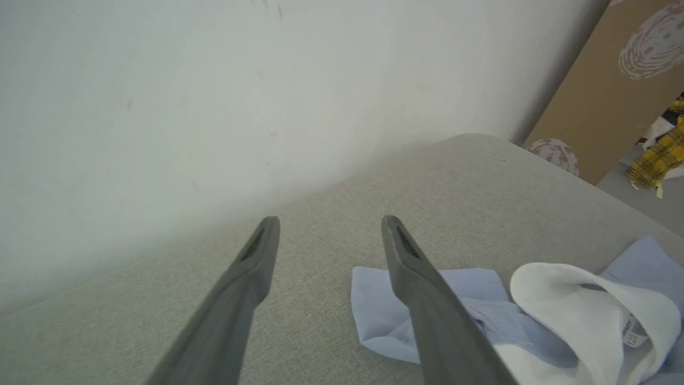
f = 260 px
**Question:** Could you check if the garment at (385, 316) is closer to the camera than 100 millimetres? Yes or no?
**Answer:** no

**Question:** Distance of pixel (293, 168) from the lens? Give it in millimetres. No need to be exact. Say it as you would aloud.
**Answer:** four hundred forty-five millimetres

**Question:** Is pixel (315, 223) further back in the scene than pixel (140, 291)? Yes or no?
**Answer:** yes

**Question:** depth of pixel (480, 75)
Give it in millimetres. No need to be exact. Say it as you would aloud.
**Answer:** five hundred fifty millimetres

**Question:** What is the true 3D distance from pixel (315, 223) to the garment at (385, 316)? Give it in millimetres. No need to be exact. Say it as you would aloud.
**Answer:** one hundred thirty-eight millimetres

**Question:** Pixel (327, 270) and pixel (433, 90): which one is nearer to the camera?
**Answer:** pixel (327, 270)

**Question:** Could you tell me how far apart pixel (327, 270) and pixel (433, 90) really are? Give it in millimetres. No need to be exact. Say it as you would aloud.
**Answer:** four hundred eleven millimetres

